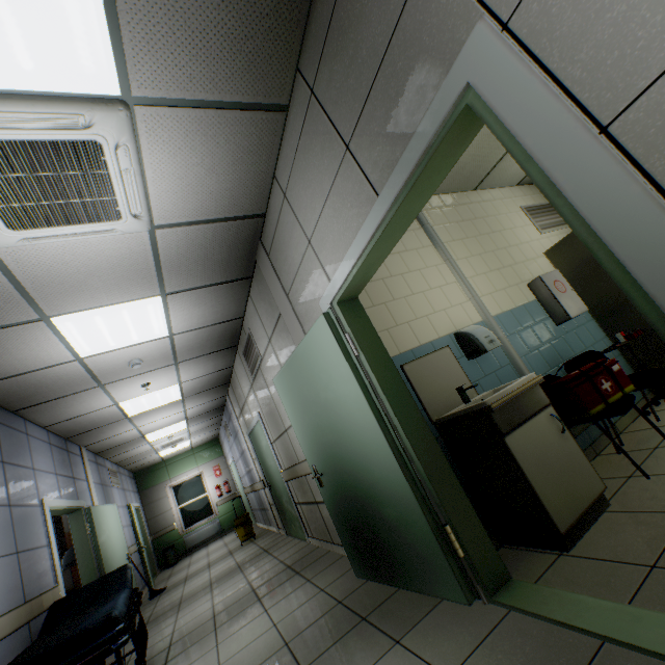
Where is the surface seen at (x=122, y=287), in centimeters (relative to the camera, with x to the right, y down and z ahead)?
(-198, -43, 313)

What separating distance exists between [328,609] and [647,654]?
226cm

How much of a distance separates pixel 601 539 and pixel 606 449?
1568 mm

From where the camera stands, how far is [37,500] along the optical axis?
4242 millimetres

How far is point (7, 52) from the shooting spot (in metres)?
1.47

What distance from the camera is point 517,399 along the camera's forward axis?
2.36 meters

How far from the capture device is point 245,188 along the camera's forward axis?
2744 millimetres

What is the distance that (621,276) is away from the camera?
998mm

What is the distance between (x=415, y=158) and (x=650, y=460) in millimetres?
2947

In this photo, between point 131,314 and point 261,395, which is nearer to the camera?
point 131,314

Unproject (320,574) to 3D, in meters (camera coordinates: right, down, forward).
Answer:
(-0.13, 2.66, 3.66)

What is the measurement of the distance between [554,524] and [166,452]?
38.8 feet

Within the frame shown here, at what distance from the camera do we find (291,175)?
2537 mm

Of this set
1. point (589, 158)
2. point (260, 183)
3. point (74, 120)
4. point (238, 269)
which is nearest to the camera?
point (589, 158)

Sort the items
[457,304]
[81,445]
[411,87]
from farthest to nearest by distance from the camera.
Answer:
[81,445], [457,304], [411,87]

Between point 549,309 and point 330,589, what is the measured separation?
3.76 meters

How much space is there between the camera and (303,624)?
274 cm

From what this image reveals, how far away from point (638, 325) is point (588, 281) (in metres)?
0.71

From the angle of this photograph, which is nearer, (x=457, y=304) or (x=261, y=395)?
(x=457, y=304)

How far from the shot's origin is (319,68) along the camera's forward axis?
1.92m

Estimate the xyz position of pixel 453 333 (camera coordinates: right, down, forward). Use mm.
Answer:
(1185, 5, 3256)

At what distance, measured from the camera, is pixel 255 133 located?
7.70 ft

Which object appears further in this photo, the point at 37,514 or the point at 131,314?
the point at 37,514
